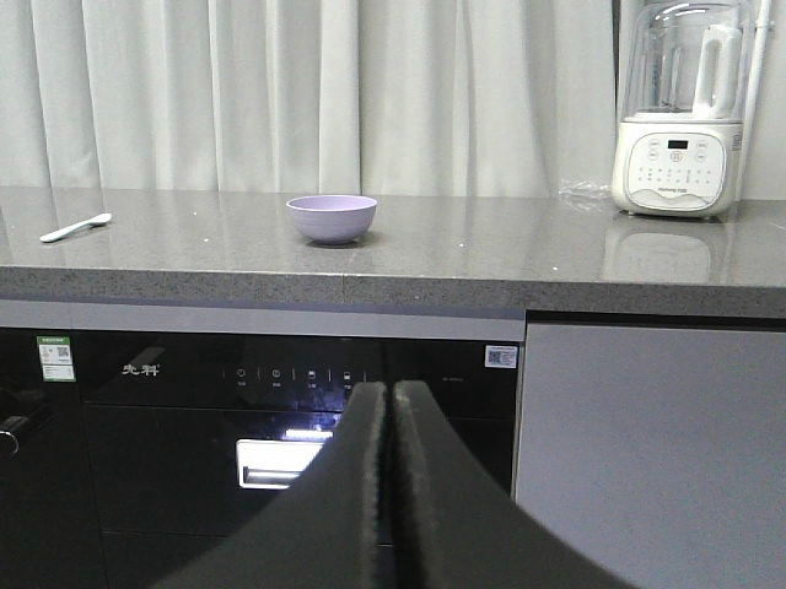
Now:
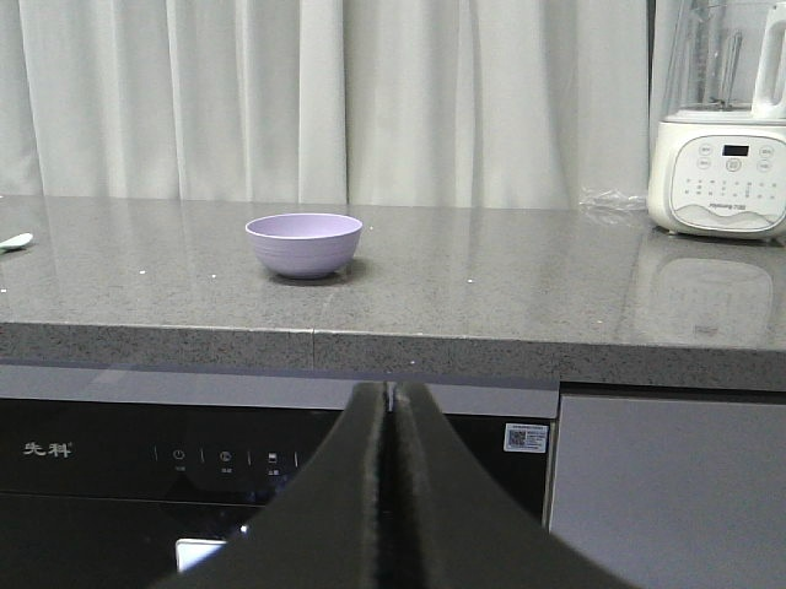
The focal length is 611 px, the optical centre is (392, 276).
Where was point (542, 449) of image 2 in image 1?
[513, 365]
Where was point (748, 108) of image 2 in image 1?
[690, 110]
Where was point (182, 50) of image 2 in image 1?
[222, 65]
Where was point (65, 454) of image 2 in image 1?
[154, 373]
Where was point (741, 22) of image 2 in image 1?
[685, 40]
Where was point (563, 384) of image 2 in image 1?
[528, 313]
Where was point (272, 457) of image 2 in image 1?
[311, 373]
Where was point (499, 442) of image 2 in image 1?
[481, 360]
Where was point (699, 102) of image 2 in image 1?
[653, 106]
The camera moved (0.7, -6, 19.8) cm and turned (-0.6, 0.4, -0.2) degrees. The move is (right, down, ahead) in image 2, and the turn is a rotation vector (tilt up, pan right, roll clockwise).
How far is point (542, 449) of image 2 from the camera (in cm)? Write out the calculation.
In image 1: (513, 365)
Lens distortion: small
Without the rotation = (513, 365) rotated by (0.6, -0.4, 0.2) degrees = (508, 359)
Disparity in y = 359 - 449 = -90 px
Pixels from centre = 359 - 276 = 83 px
Depth = (focal length * move down - pixels from centre * move ahead) / disparity = (611 * (-6) - 83 * 19.8) / (-90) = (-3666 - 1643.4) / (-90) = -5309.4 / (-90) = 59.0 cm
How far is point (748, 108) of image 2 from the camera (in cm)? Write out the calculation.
In image 1: (690, 110)
Lens distortion: small
Without the rotation = (690, 110) rotated by (0.6, -0.4, 0.2) degrees = (686, 105)
Disparity in x = 686 - 748 = -62 px
Pixels from centre = 686 - 392 = 294 px
Depth = (focal length * move right - pixels from centre * move ahead) / disparity = (611 * 0.7 - 294 * 19.8) / (-62) = (427.7 - 5821.2) / (-62) = -5393.5 / (-62) = 87.0 cm
